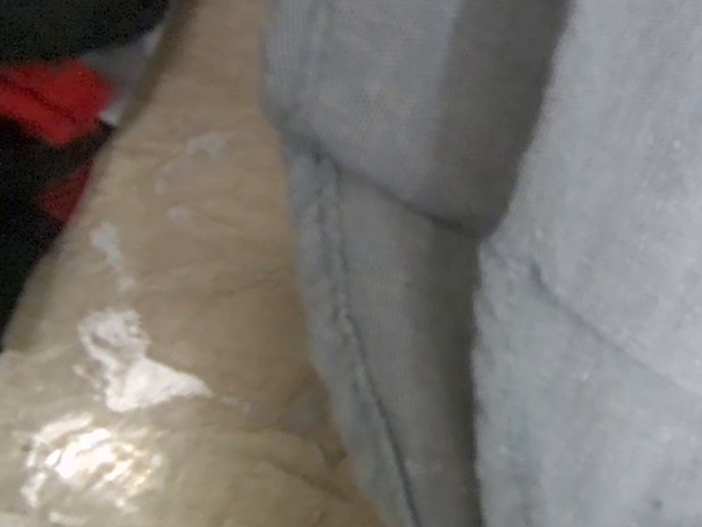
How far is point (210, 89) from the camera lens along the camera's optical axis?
99mm

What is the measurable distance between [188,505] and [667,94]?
0.305 ft

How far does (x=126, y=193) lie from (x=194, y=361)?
0.024 m

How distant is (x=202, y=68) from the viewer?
9.8 cm

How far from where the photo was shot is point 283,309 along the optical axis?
10.4 centimetres

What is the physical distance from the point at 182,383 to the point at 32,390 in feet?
0.062

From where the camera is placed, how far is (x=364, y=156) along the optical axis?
0.323 feet

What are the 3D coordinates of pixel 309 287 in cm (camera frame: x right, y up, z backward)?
(-0.5, -0.4, -10.2)

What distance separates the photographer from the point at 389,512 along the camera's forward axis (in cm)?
10.2

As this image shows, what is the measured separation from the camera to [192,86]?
0.324 feet

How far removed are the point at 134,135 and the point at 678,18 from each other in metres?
0.077

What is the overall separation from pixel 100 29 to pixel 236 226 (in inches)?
1.30

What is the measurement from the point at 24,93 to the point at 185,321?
1.46 inches

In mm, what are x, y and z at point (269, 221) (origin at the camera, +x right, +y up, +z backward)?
(-11, 5, -102)

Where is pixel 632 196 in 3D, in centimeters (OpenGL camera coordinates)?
(4.2, 1.0, -9.0)

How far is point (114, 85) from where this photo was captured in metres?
0.086

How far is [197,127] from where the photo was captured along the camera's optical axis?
0.327 ft

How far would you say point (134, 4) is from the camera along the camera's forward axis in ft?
0.250
